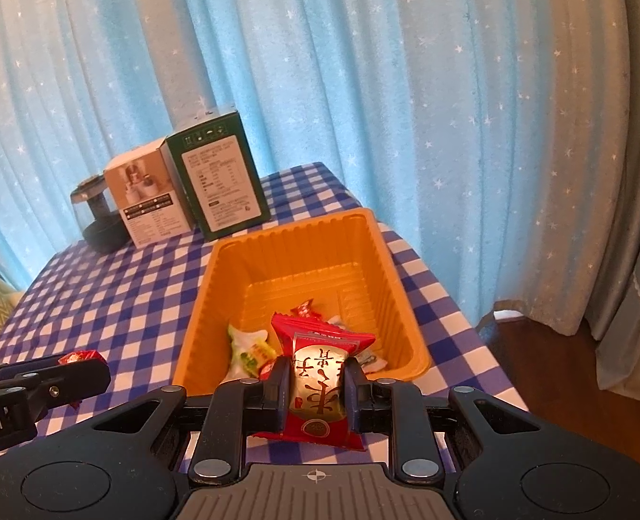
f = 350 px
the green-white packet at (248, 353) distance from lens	34 centimeters
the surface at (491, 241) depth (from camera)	100 centimeters
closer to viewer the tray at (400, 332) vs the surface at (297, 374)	The surface at (297, 374)
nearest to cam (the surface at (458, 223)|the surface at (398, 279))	The surface at (398, 279)
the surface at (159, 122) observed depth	88 centimeters
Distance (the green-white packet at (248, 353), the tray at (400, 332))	15 centimeters
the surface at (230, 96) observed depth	83 centimeters
